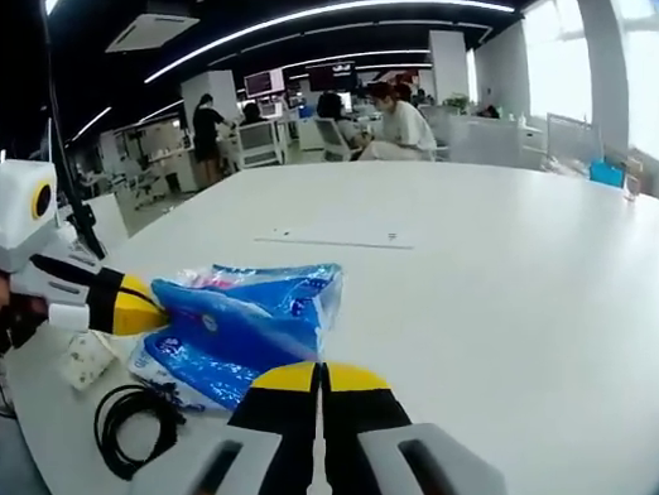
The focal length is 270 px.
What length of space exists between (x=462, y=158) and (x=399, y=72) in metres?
4.897

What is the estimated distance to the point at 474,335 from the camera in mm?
251

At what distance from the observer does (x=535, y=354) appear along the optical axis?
206 mm

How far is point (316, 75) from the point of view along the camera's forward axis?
2.832m

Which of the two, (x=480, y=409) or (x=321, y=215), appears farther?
(x=321, y=215)

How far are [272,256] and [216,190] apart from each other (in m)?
0.599

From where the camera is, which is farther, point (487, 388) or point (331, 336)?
point (331, 336)

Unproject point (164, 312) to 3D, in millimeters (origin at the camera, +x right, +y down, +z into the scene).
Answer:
(-118, 47, 161)

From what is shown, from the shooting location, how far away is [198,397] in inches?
8.30

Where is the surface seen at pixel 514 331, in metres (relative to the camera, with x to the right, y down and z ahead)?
(0.212, 0.096, 0.240)

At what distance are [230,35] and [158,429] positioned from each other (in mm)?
4808

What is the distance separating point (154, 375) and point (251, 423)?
0.850 feet

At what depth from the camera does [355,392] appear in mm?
80

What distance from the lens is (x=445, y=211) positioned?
521 mm

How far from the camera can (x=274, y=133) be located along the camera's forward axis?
2.833 metres

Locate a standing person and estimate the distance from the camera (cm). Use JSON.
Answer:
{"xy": [206, 128], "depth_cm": 309.0}

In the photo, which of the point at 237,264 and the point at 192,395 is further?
the point at 237,264

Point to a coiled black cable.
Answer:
(135, 422)

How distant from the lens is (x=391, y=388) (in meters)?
0.217

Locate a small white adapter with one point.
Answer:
(86, 359)
